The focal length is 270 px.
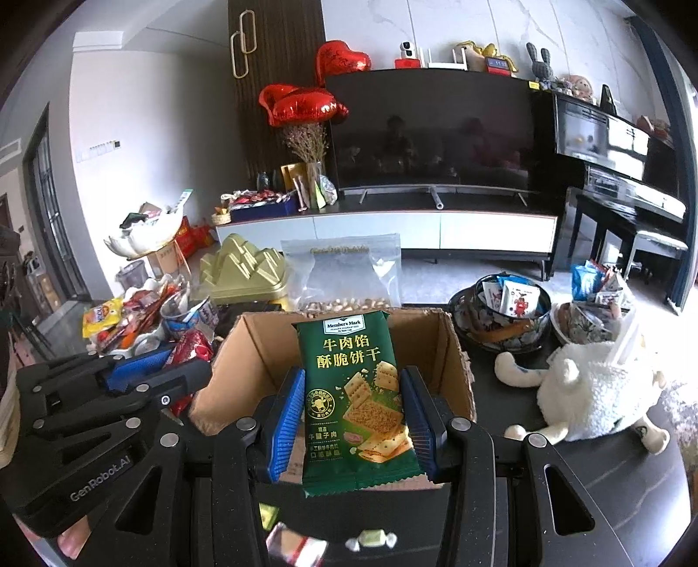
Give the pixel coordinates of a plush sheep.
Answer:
(589,393)

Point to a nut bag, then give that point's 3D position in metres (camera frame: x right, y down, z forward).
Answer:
(349, 275), at (-0.006, -0.041, 0.450)

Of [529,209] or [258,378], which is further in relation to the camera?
[529,209]

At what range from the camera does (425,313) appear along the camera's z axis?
0.275 m

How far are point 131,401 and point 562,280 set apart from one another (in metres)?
1.786

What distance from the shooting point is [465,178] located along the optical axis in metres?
1.335

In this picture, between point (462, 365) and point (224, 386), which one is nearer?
point (462, 365)

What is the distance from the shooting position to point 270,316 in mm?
298

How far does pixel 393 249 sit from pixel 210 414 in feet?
1.117

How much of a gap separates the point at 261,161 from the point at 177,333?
1.565 meters

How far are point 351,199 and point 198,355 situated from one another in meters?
1.490

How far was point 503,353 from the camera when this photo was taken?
0.350 meters

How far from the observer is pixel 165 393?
101 millimetres

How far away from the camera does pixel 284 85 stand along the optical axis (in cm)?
114.2

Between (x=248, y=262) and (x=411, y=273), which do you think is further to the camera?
(x=411, y=273)

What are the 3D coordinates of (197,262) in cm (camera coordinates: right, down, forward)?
(-136.6, -32.8, 206.6)

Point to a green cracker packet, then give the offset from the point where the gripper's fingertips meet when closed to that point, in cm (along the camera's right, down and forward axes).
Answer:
(356, 401), offset (0.0, 0.7, -1.9)

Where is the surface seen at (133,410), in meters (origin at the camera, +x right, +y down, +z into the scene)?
(-0.091, 0.046, 0.076)

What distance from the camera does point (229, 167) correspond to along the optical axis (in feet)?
9.413

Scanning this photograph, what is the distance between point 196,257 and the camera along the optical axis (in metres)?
2.165
